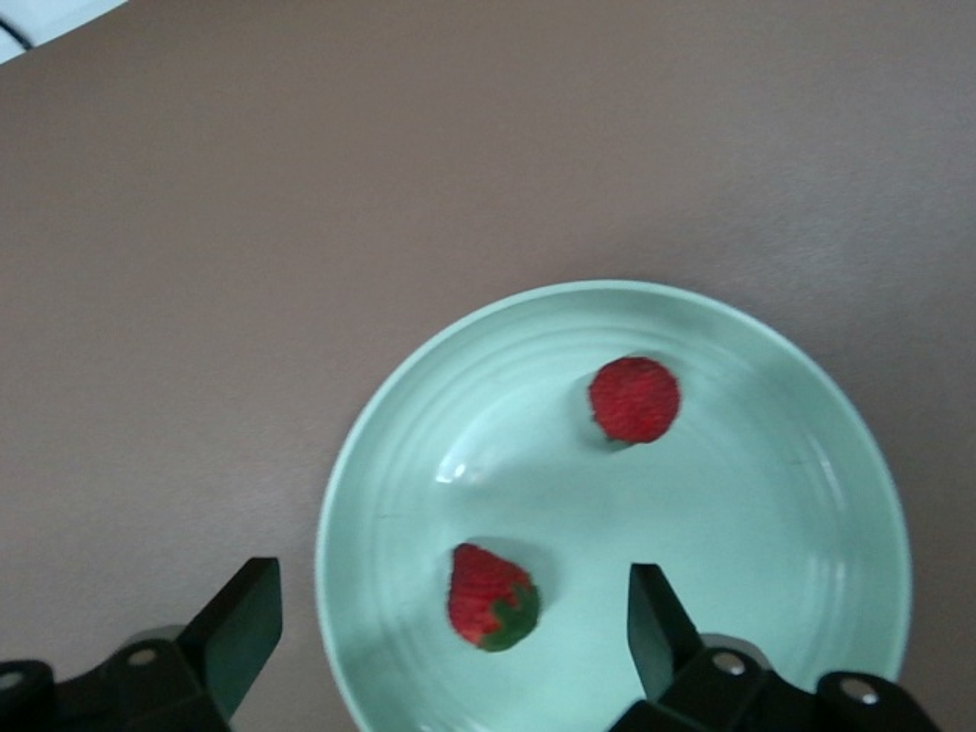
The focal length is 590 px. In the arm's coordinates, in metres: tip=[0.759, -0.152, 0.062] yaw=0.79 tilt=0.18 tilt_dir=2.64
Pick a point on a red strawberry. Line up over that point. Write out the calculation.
Red strawberry: pixel (493, 598)
Where the gripper would land: (470, 559)
Error right in the picture ~ 0.008 m
Error up in the picture ~ -0.010 m
Picture right, in the arm's axes = (cos(yaw), sin(yaw)) = (cos(0.79), sin(0.79)) = (0.704, 0.710)
Picture up, in the arm's axes = (-sin(yaw), cos(yaw)) = (-0.710, 0.704)
Move = error right * picture right + error up * picture up = 0.008 * (0.704, 0.710) + (-0.010) * (-0.710, 0.704) = (0.013, -0.001) m
Goal = tip + move = (0.759, -0.152) + (0.013, -0.001) = (0.772, -0.153) m
Length of the move = sqrt(0.013**2 + (-0.001)**2) = 0.013 m
Lined up before the move (within 0.02 m)? 0.013 < 0.02, so yes
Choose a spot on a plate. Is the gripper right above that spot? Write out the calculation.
Plate: pixel (764, 507)
Where the gripper would land: (470, 559)
Error right in the picture ~ 0.108 m
Error up in the picture ~ 0.015 m
Picture right, in the arm's axes = (cos(yaw), sin(yaw)) = (cos(0.79), sin(0.79)) = (0.704, 0.710)
Picture up, in the arm's axes = (-sin(yaw), cos(yaw)) = (-0.710, 0.704)
Move = error right * picture right + error up * picture up = 0.108 * (0.704, 0.710) + 0.015 * (-0.710, 0.704) = (0.065, 0.087) m
Goal = tip + move = (0.759, -0.152) + (0.065, 0.087) = (0.824, -0.065) m
Length of the move = sqrt(0.065**2 + 0.087**2) = 0.109 m
Lined up (within 0.02 m)? 0.109 >= 0.02, so no
